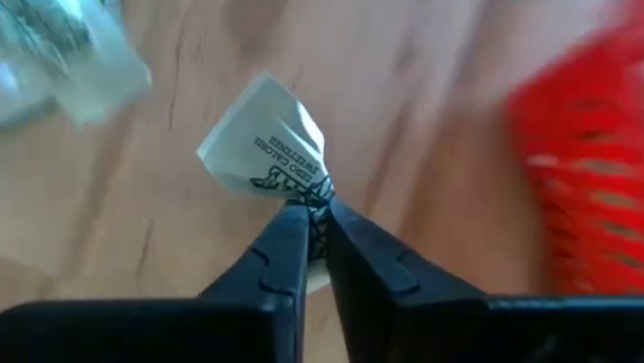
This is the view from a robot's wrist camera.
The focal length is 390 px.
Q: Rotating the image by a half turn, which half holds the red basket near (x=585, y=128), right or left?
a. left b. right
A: a
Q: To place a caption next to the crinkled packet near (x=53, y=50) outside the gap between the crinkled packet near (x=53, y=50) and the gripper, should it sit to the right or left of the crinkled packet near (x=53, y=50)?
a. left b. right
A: a
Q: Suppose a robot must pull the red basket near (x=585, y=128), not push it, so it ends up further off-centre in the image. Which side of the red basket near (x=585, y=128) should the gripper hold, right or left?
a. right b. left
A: a
